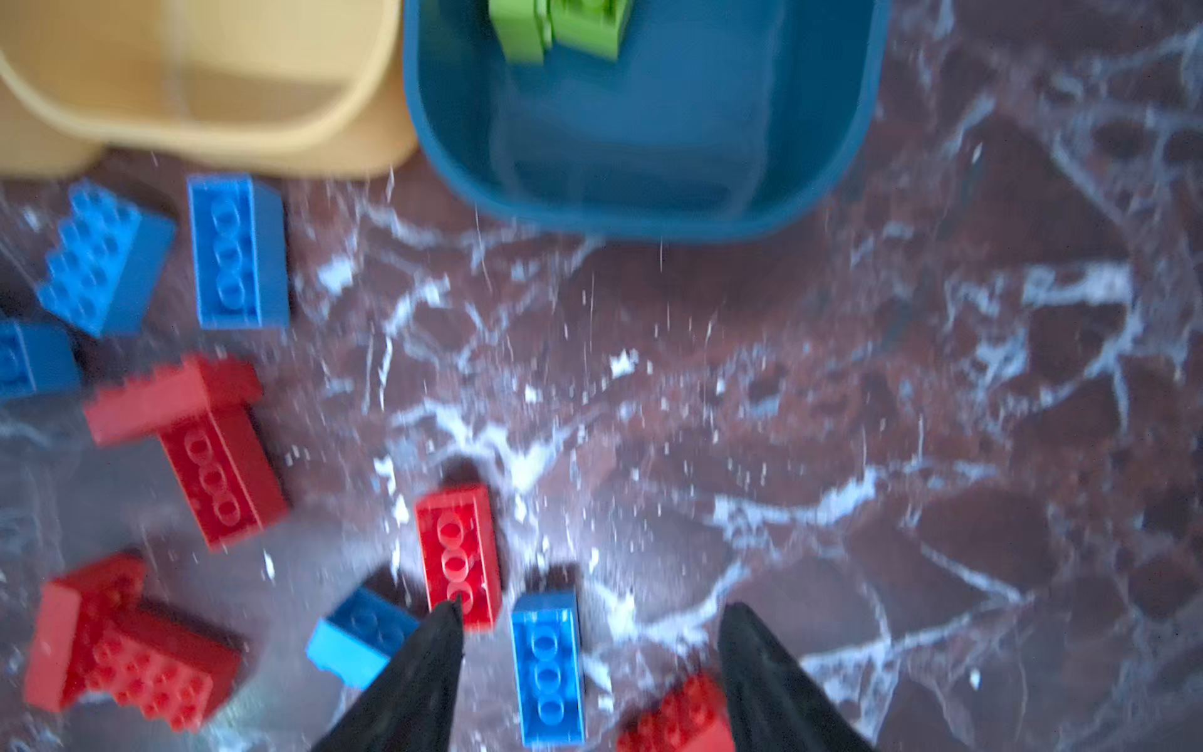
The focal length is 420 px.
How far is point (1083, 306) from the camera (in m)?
0.207
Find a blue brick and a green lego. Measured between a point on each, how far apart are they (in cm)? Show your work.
Blue brick: pixel (240, 254), depth ~ 20.4 cm
Green lego: pixel (524, 48), depth ~ 19.9 cm
Gap across the image ~ 16.4 cm
Depth gap = 20.4 - 19.9 = 0.5 cm
Distance = sqrt(gap across the image**2 + depth gap**2) = sqrt(16.4**2 + 0.5**2) = 16.4 cm
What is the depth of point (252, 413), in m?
0.232
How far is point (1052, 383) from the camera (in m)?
0.210
